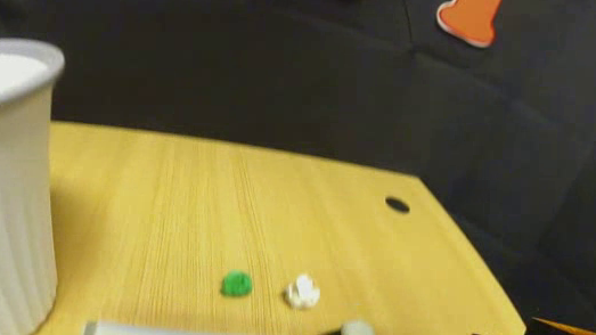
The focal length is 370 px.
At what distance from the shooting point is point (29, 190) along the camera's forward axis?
17.8 centimetres

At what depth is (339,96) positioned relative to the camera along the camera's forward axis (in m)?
0.638

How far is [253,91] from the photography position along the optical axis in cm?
60.1

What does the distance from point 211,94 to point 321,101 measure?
19.2cm

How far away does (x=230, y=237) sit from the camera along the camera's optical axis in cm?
42.9

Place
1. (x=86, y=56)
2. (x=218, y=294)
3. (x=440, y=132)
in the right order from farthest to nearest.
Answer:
(x=440, y=132) → (x=86, y=56) → (x=218, y=294)

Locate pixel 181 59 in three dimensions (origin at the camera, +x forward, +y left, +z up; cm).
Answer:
(53.4, 17.3, 19.8)

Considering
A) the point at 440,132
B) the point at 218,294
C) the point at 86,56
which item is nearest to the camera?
the point at 218,294

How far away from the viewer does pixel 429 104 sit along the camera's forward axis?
68.7cm

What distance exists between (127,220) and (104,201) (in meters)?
0.050

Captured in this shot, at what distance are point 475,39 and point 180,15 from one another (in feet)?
1.744

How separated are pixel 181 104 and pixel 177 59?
91 mm

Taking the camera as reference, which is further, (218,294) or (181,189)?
(181,189)

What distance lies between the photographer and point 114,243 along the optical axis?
355mm

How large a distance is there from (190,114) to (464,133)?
57.7 centimetres

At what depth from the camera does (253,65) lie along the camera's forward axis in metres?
0.570

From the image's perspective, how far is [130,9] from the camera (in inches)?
18.05

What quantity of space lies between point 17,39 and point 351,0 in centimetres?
53.9

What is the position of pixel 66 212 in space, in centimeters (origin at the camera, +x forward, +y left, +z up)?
(37.0, 27.5, -5.7)

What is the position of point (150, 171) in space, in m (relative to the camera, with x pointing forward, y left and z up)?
(0.503, 0.214, -0.004)

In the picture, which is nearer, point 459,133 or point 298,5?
point 298,5

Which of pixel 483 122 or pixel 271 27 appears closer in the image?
pixel 271 27

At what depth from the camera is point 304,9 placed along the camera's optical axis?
524 millimetres
